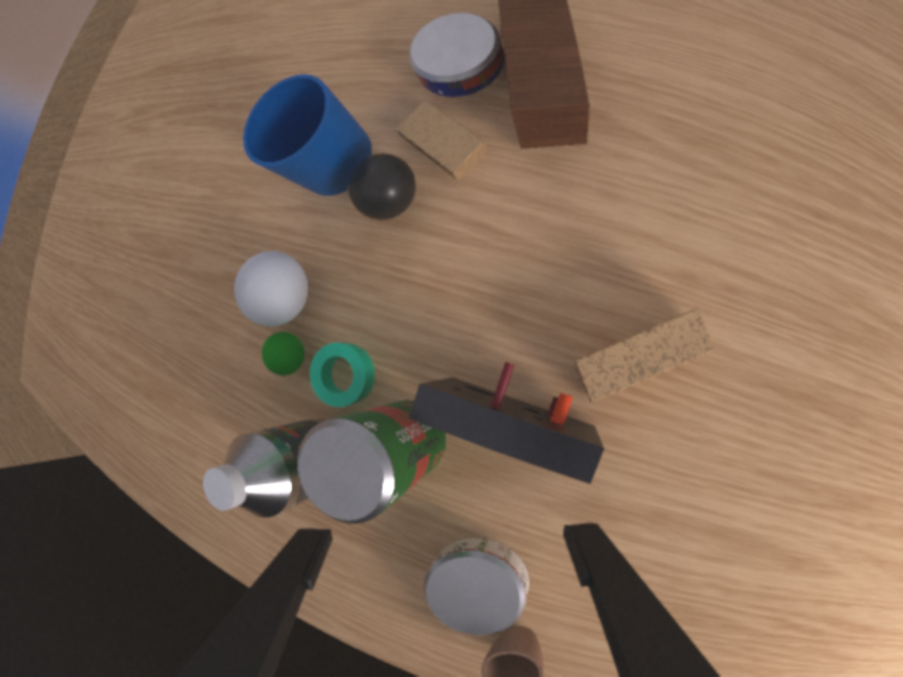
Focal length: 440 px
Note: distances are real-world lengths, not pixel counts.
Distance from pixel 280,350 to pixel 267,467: 4 in
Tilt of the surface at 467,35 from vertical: 90 deg
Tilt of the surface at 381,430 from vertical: 1 deg
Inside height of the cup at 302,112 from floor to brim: 3 in
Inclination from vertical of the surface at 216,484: 90 deg
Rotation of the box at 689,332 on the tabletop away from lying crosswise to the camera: 22 deg
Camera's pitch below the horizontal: 75 deg
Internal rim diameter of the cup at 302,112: 3 in
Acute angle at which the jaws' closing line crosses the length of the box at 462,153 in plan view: 46 deg
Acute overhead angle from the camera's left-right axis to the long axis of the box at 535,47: 88 deg
